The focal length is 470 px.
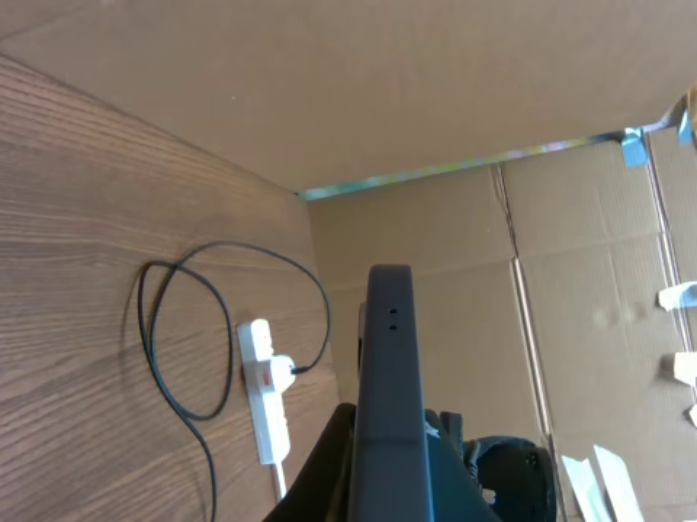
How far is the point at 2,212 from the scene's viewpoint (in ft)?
1.283

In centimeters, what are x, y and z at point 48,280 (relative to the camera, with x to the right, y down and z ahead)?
(-24.9, 1.6, 41.8)

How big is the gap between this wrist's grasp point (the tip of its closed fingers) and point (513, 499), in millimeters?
218

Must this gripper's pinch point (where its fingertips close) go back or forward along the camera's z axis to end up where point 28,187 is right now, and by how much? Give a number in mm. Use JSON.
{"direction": "forward", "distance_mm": 323}

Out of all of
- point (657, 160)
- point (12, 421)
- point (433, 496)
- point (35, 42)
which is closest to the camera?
point (433, 496)

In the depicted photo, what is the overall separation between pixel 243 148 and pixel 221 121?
0.366 feet

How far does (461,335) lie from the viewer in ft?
3.304

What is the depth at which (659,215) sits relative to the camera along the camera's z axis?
90.5 cm

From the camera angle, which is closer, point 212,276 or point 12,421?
point 12,421

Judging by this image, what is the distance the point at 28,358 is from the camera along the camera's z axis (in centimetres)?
38.8

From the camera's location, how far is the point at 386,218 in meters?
1.062

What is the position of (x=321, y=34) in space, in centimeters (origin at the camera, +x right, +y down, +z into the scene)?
(-2.5, -21.8, 45.7)

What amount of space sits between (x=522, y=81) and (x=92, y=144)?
0.521 meters

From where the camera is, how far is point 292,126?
0.671 meters

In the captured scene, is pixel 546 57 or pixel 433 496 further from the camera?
pixel 546 57

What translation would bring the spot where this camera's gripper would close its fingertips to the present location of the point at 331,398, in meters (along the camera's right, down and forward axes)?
(-0.042, 0.262, 0.932)

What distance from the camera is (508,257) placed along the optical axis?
3.231 ft

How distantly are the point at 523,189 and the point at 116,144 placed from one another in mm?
769

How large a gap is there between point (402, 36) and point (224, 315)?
0.427 m

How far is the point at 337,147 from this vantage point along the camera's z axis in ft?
2.555

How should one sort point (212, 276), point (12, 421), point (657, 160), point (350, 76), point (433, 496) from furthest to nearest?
point (657, 160)
point (212, 276)
point (350, 76)
point (12, 421)
point (433, 496)

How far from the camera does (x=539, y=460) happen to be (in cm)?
27.4

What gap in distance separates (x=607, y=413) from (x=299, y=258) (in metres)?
0.713

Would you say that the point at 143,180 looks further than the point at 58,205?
Yes

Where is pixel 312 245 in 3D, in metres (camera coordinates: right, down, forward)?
(-0.078, -0.035, 1.095)

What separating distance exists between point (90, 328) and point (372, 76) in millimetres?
394

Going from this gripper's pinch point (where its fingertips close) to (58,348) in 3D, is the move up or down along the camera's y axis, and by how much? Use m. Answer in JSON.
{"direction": "down", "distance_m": 0.039}
